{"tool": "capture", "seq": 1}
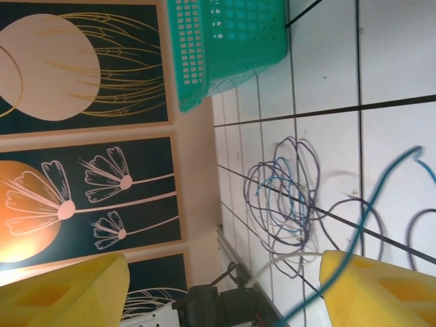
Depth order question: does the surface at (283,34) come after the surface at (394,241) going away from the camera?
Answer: Yes
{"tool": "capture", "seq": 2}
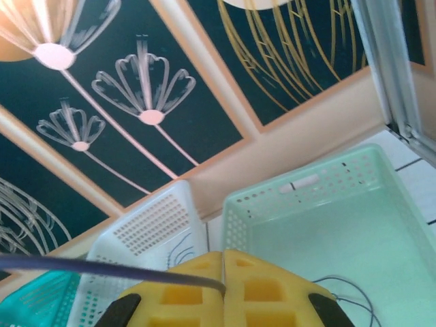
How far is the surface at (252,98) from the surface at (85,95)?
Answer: Around 285 millimetres
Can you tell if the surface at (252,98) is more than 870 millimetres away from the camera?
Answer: No
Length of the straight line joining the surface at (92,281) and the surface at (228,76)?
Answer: Around 458 millimetres
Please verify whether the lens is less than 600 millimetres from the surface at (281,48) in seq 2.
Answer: Yes
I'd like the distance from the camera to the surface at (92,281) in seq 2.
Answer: Around 512 millimetres
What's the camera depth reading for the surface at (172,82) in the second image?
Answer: Around 449 millimetres
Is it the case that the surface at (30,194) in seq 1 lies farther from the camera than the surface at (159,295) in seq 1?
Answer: No
